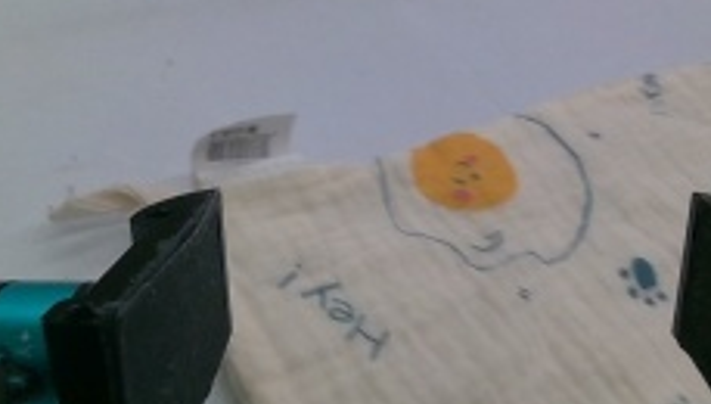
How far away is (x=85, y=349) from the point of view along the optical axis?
6.7cm

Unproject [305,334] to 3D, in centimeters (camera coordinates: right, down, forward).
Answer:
(-1.2, 3.4, 17.4)

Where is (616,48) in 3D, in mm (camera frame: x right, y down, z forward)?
(115, -68, 291)

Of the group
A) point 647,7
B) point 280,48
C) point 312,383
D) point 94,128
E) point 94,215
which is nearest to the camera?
point 312,383

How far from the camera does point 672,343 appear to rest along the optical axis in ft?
0.63

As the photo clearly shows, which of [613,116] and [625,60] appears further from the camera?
[625,60]

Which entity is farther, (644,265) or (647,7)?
(647,7)

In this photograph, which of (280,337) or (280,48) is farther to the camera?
(280,48)

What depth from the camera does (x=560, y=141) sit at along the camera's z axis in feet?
0.79

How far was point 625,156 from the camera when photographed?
24.3 cm

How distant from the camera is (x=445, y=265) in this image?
0.20m

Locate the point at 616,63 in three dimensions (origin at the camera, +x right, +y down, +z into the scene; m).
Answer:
(0.112, -0.059, 0.282)

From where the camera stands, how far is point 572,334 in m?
0.19

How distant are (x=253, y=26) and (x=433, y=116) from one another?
0.252ft

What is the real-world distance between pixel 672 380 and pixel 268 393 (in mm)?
111

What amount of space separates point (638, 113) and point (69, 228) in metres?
0.21

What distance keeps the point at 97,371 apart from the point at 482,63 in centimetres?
22.4

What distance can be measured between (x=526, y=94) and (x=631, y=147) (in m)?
0.04

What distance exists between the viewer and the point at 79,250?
18.0cm

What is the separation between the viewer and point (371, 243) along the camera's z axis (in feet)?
0.65

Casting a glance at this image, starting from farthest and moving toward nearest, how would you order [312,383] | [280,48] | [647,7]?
1. [647,7]
2. [280,48]
3. [312,383]

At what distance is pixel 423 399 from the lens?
0.549 ft

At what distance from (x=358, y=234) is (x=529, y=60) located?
12.2 centimetres
